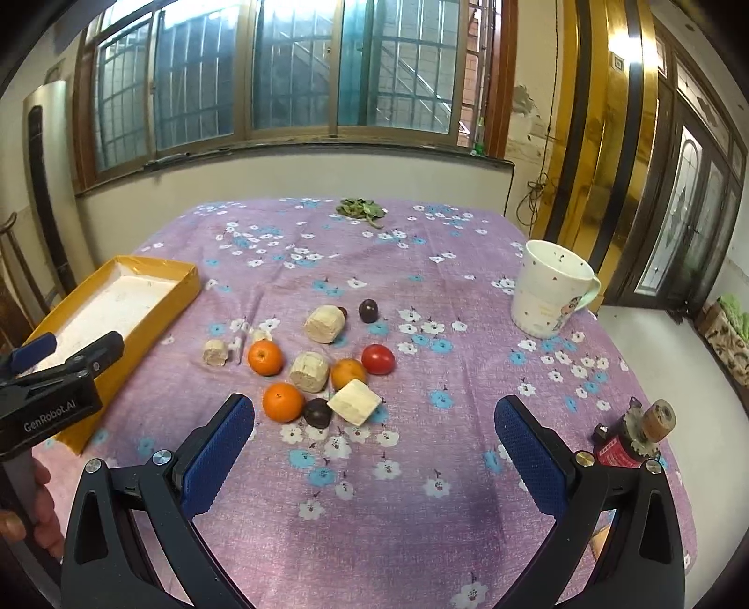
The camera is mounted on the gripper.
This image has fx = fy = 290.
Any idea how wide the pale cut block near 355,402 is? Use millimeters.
approximately 31 mm
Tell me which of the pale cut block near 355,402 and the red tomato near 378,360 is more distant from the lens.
the red tomato
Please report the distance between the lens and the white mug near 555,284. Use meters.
approximately 0.280 m
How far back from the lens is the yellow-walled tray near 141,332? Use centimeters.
approximately 25.8 cm
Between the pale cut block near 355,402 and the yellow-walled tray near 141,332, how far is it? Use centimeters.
approximately 26.4 cm
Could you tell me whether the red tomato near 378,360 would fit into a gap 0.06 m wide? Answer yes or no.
yes
